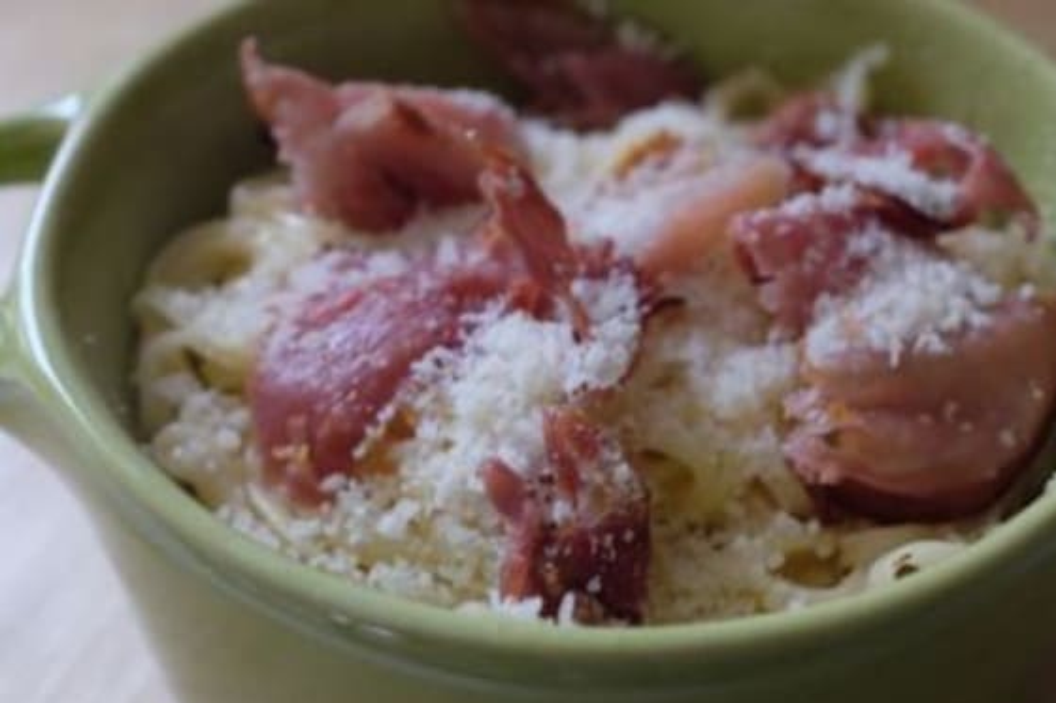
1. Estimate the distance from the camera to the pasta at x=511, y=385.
Around 296 millimetres.
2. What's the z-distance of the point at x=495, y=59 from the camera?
364 millimetres, roughly.
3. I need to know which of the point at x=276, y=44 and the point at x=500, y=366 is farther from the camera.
The point at x=276, y=44 is further away.
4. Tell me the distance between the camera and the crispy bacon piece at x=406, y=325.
It's roughly 308 millimetres from the lens.
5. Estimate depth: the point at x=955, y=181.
The depth is 336 millimetres.
